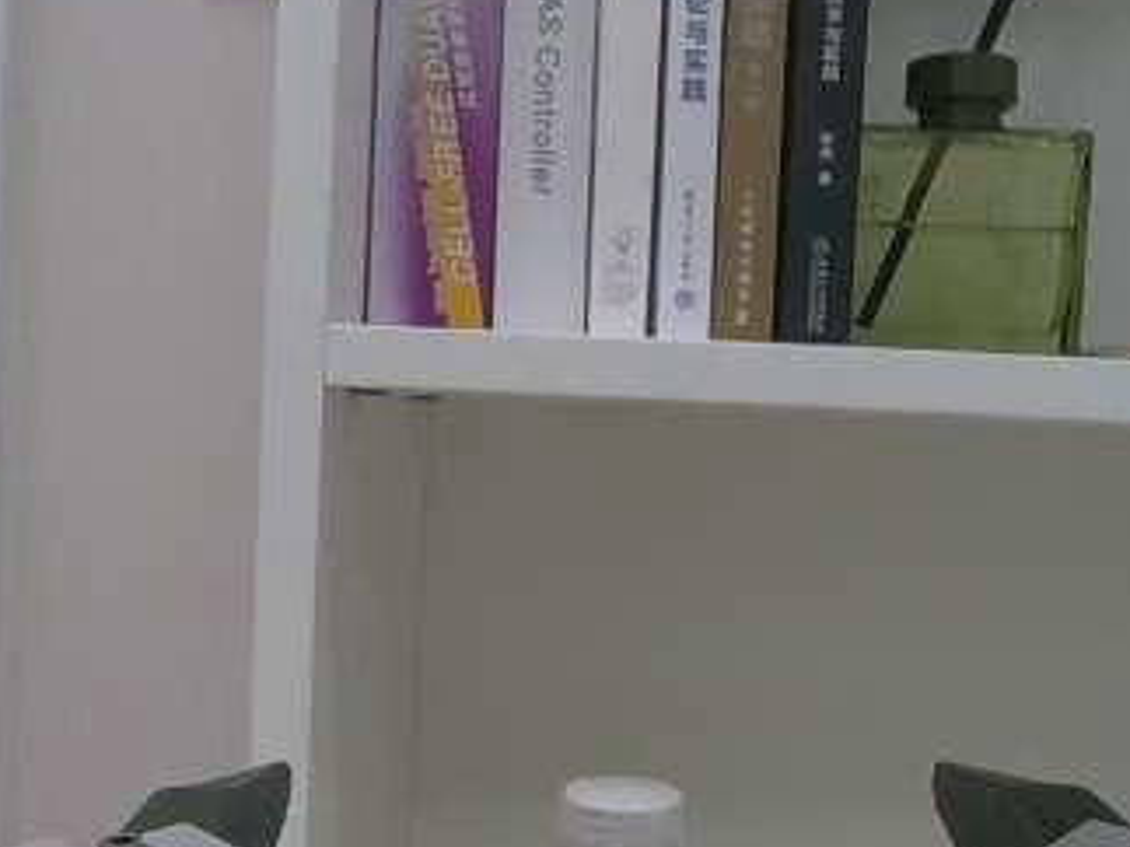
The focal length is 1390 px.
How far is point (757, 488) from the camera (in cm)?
63.5
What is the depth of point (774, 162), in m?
0.45
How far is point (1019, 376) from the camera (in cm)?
39.7
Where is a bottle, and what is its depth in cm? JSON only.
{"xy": [620, 824], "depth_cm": 42.4}
